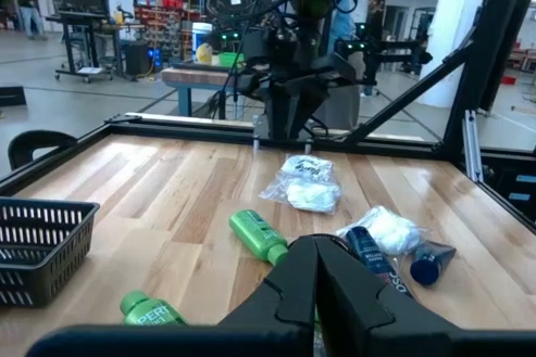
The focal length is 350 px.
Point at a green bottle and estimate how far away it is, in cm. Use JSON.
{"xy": [264, 242], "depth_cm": 38.1}
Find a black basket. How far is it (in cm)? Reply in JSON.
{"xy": [15, 238], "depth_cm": 37.1}
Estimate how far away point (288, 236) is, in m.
0.44
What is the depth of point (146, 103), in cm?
376.7
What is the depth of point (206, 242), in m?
0.42
